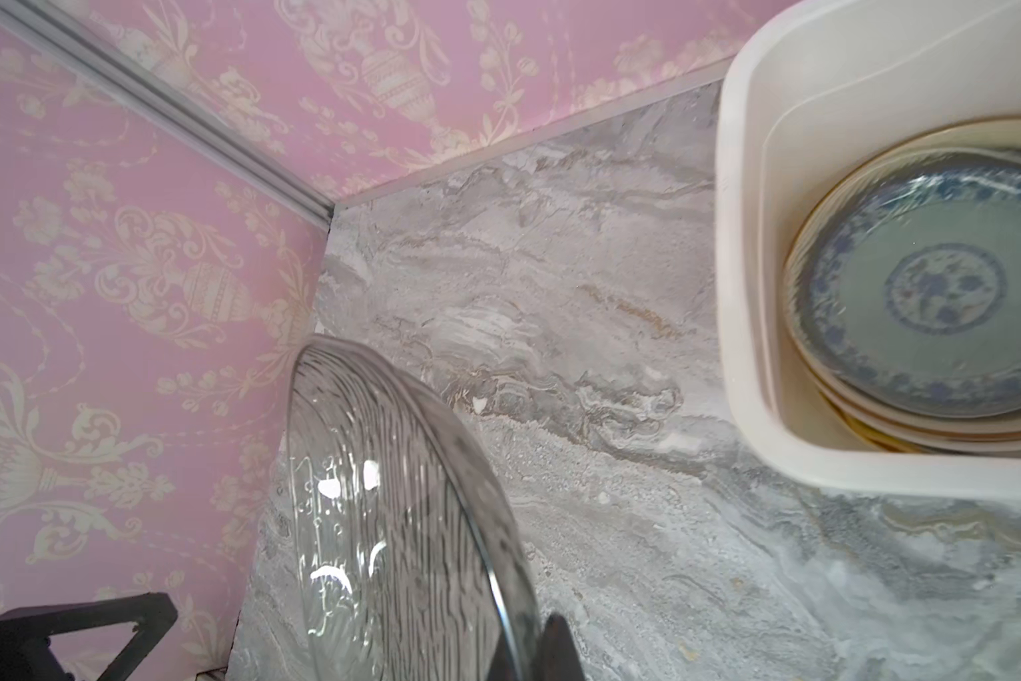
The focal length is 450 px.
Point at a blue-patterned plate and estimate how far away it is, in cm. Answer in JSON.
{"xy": [972, 276], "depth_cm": 26.4}
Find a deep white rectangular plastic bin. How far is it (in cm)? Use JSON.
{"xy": [856, 73], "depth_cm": 24.9}
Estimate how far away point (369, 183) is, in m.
0.758
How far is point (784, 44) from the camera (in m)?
0.235
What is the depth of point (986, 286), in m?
0.259
